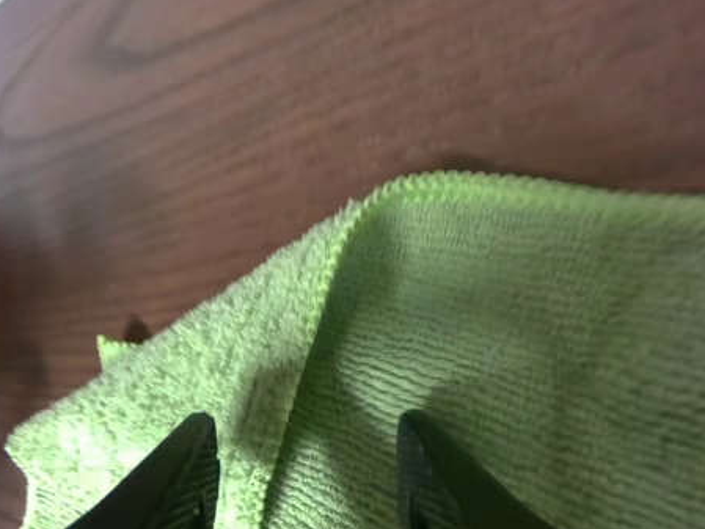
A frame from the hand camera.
What is the Euclidean distance between point x=211, y=93 and point x=306, y=211? [m]
Answer:
0.064
what depth is point x=306, y=211 at
[m]
Answer:
0.132
Tell me how far it is between point x=211, y=200 and point x=354, y=135. [m]
Answer:
0.052
Need the closer of point x=211, y=93 and point x=354, y=135 to the camera.
Answer:
point x=354, y=135
Is point x=599, y=473 or point x=211, y=200 the nearer one?
Answer:
point x=599, y=473
Find the distance between point x=691, y=372 and the camera. [m]
Answer:
0.078
Camera distance of point x=620, y=335? [m]
Answer:
0.083
